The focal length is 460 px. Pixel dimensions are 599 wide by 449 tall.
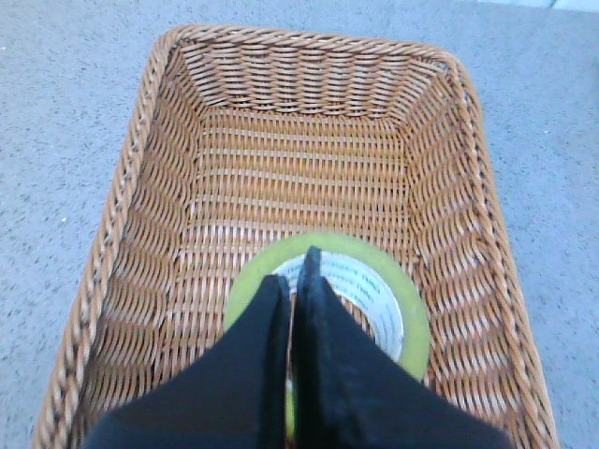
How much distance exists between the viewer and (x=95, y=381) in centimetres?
23.2

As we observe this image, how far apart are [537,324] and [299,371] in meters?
0.28

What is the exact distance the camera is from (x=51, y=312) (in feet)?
0.97

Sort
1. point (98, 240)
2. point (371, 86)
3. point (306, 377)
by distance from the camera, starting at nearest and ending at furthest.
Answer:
point (306, 377)
point (98, 240)
point (371, 86)

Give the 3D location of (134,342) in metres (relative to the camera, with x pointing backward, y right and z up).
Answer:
(-0.262, -0.094, -0.079)

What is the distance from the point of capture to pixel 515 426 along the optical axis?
0.24 metres

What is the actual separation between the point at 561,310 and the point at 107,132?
374 mm

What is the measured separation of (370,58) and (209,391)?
1.113 ft

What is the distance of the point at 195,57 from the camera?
35.9 centimetres

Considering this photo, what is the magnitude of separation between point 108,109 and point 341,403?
37.9 cm

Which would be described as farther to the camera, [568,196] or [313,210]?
[568,196]

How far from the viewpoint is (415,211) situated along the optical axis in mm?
344

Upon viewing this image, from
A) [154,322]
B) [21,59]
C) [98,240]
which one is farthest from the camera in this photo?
[21,59]

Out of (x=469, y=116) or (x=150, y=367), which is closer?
(x=150, y=367)

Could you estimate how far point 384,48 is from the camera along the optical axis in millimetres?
361

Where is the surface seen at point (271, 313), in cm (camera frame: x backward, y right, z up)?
(-9.6, -0.6, -2.3)

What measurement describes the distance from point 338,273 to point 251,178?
0.383 feet

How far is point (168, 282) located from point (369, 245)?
133 mm

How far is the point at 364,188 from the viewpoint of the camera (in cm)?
35.8

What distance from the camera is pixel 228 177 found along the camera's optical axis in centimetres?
35.3

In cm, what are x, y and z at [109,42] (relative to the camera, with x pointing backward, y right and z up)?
(-43.1, -17.7, 15.0)

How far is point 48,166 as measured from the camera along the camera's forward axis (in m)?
0.35

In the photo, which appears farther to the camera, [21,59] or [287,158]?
[21,59]
